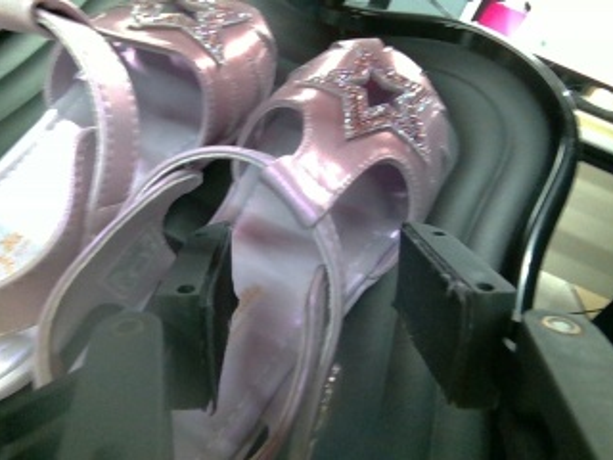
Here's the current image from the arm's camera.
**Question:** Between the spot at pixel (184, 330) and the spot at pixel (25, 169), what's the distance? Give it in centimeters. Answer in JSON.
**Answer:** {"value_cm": 10.4}

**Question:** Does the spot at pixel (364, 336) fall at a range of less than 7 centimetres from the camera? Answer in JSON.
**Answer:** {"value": false}

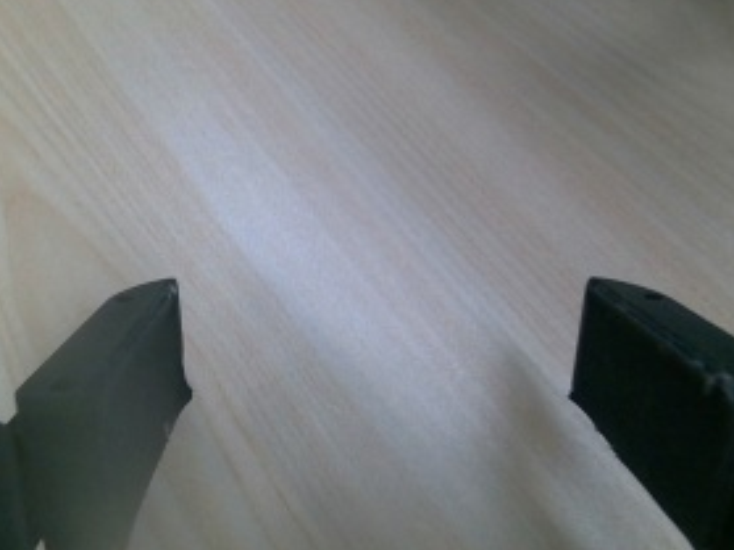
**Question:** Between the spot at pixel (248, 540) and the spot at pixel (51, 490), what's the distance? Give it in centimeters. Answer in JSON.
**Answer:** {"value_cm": 5.6}

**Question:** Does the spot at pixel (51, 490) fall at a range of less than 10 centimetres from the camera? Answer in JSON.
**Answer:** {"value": true}

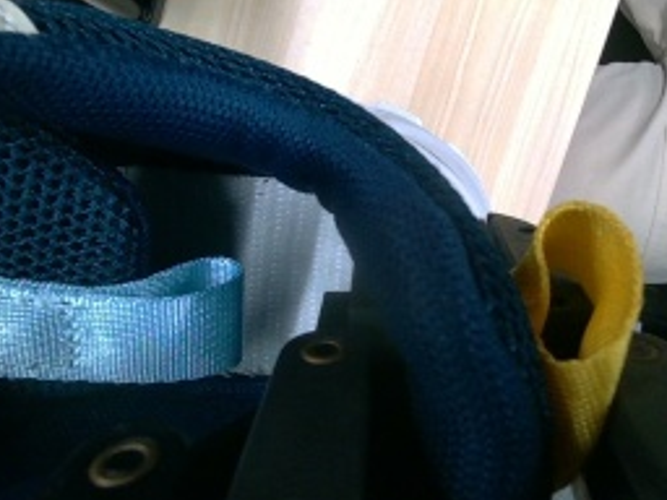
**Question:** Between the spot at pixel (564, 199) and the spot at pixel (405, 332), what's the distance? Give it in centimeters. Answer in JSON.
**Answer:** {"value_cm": 40.3}

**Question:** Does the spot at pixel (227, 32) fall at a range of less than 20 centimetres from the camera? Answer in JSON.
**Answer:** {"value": false}

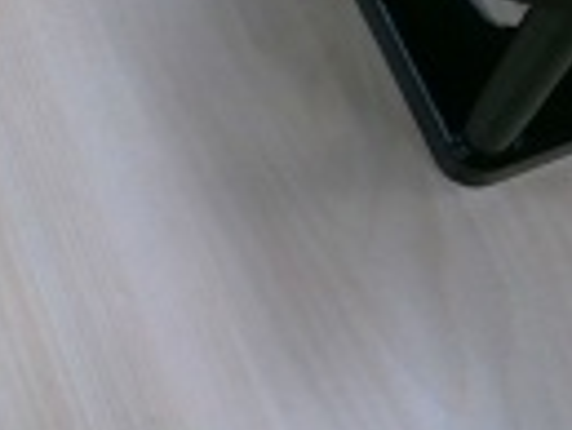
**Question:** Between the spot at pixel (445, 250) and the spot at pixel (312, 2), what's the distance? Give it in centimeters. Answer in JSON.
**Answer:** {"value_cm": 9.0}

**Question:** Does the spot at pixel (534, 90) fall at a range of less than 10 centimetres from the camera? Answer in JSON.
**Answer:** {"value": false}

